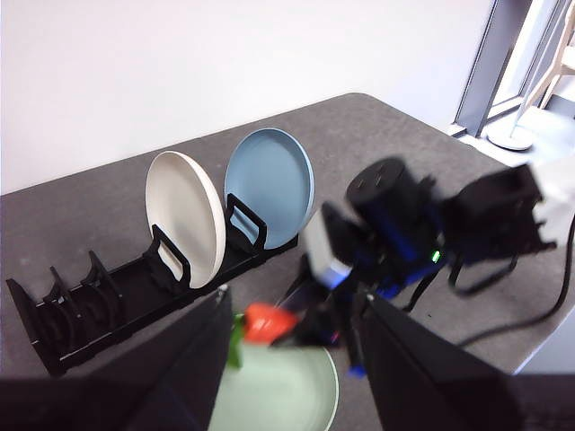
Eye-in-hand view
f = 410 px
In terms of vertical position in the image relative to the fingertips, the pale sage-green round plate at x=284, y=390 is further down.
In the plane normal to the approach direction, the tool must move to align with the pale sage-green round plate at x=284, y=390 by 1 cm left and 31 cm down.
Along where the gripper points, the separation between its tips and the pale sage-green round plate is 29 cm.
